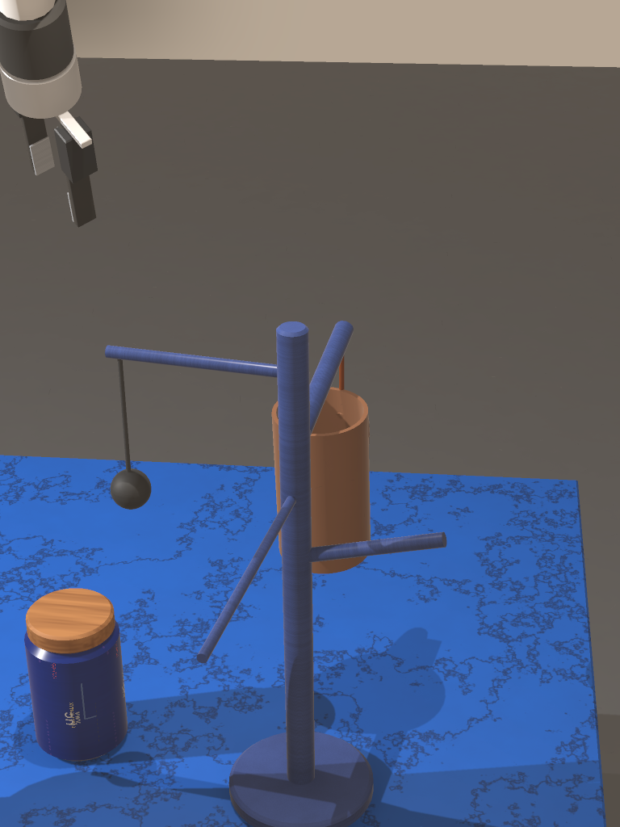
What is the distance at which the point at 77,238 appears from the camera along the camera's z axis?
379.1 cm

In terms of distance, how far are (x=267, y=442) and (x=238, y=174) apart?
1440 millimetres

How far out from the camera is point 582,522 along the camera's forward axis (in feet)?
8.716

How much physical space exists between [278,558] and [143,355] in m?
0.439

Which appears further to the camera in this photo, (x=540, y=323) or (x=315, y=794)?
(x=540, y=323)

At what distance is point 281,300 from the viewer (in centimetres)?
346.4

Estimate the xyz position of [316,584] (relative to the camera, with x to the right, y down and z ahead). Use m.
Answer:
(0.006, 0.145, 1.344)

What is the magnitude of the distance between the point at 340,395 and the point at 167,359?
16.3cm

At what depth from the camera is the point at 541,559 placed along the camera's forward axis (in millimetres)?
1373

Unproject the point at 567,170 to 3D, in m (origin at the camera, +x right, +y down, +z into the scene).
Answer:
(0.679, -0.641, 4.165)

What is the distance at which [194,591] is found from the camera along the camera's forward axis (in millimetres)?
1337

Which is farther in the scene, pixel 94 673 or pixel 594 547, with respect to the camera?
pixel 594 547

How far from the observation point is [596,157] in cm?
425.6

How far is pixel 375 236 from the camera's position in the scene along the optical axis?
12.406 feet

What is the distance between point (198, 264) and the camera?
11.954 ft

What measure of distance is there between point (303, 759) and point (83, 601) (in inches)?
7.61

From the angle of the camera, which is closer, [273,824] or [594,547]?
[273,824]
